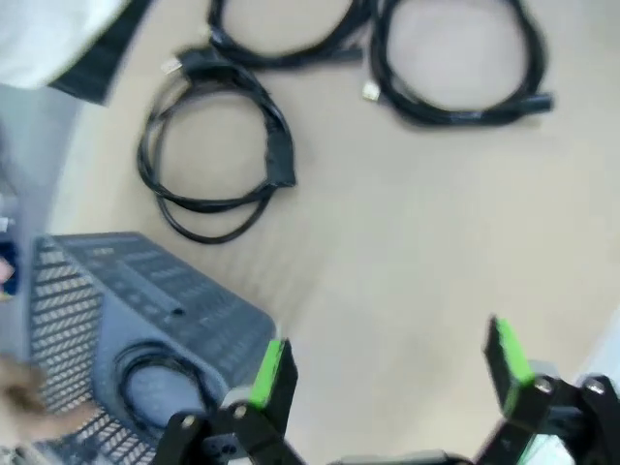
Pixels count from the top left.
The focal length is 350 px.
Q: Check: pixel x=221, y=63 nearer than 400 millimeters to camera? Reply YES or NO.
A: YES
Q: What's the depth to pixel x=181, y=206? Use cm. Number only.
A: 34.1
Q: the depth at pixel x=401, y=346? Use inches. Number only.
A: 12.0
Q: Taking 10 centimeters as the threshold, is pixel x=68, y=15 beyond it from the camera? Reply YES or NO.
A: YES
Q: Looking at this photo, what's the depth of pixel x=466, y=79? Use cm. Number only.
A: 26.6
